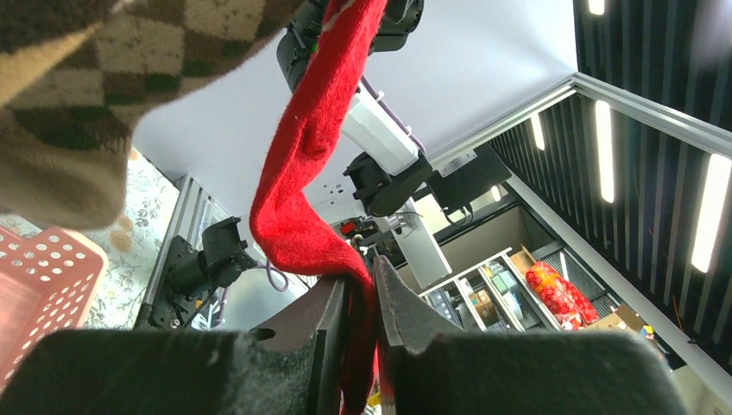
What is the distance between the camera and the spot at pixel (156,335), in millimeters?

33 mm

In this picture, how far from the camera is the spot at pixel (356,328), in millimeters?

115 mm

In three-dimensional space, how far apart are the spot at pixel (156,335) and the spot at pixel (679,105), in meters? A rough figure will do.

3.18 m

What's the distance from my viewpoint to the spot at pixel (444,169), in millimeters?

1102 mm

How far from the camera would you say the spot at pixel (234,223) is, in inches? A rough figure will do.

23 in

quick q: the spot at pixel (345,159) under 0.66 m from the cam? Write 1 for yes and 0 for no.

0

